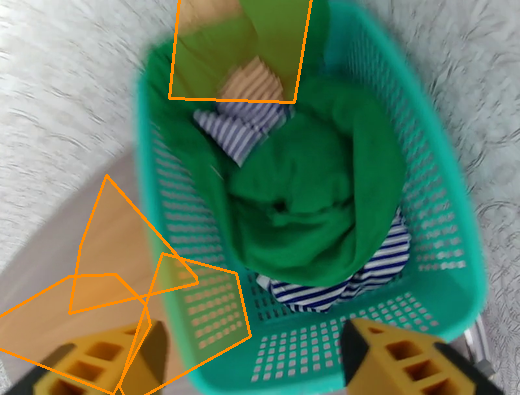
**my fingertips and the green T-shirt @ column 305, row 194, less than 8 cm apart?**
nope

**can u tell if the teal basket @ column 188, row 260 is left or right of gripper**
left

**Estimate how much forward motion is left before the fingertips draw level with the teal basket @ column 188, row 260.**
approx. 13 cm

